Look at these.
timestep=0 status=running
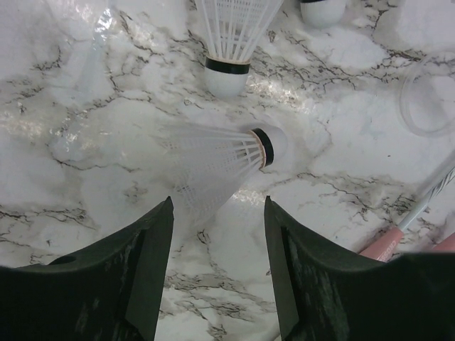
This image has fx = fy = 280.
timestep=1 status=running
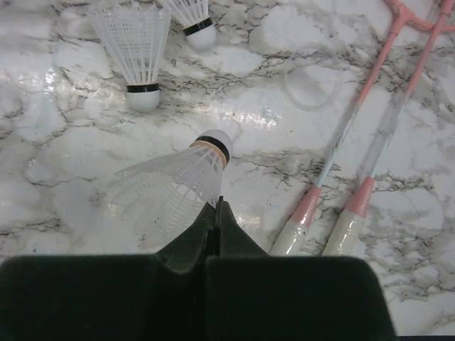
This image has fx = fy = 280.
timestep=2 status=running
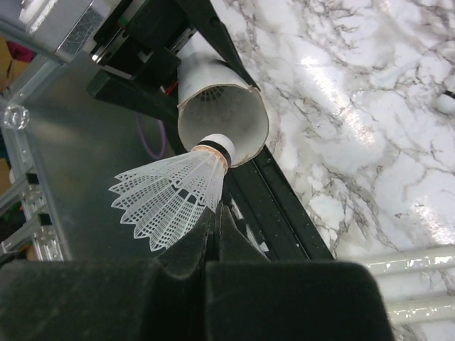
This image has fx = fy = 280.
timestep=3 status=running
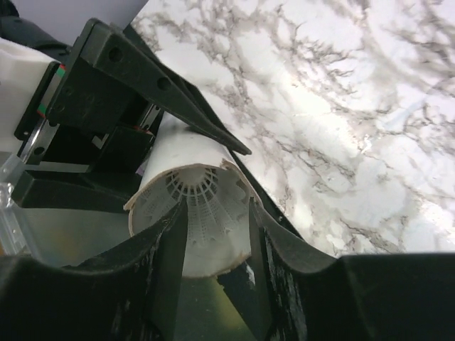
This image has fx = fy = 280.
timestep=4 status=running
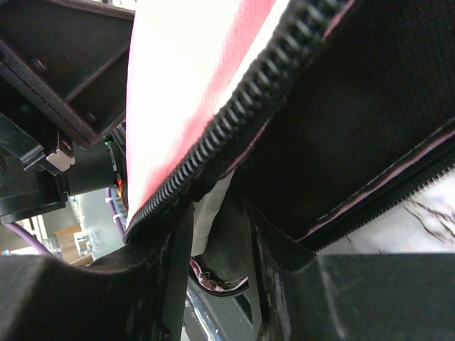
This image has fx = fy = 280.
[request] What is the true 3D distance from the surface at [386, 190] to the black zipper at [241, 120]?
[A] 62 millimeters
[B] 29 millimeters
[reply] A
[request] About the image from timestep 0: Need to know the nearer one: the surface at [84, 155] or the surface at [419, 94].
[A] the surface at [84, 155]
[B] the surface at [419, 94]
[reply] A
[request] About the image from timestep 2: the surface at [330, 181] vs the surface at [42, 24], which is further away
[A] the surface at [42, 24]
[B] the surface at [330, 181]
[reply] B
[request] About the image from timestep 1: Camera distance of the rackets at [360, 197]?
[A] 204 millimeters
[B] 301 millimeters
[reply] B
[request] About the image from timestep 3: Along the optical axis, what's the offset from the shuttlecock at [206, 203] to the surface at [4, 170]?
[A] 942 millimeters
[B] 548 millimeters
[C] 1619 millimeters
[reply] B
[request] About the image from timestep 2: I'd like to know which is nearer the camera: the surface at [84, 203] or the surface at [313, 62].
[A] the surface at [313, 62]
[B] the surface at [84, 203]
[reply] A
